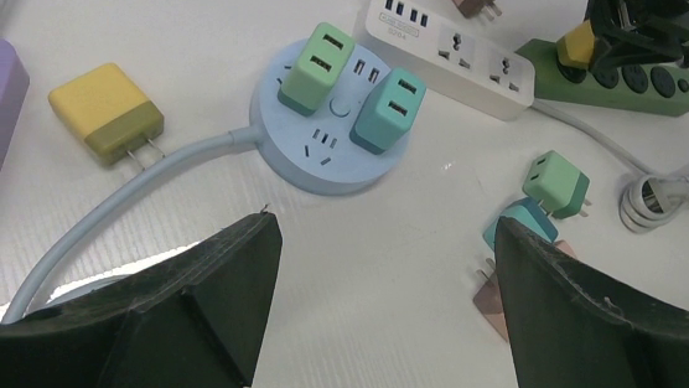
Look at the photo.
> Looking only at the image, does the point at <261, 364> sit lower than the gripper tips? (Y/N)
Y.
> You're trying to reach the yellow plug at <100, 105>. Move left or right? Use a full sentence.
From the hand's current position, the yellow plug at <100, 105> is to the left.
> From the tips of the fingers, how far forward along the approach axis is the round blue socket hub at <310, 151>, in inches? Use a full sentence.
Along the gripper's pointing direction, the round blue socket hub at <310, 151> lies ahead of the fingertips by 4.7 inches.
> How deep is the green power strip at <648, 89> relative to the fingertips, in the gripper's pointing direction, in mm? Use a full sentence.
The fingertips would draw level with the green power strip at <648, 89> after a forward move of 298 millimetres.
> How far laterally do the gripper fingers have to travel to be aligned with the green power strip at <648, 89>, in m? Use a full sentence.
Lining my fingers up with the green power strip at <648, 89> takes a sideways move of 0.255 metres right.
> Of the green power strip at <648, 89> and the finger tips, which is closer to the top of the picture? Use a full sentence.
The green power strip at <648, 89> is closer to the top edge than the finger tips.
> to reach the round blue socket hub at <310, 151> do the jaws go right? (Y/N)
N
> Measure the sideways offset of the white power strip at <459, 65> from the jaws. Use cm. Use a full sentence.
Relative to the jaws, the side-to-side position of the white power strip at <459, 65> is 4.7 centimetres right.
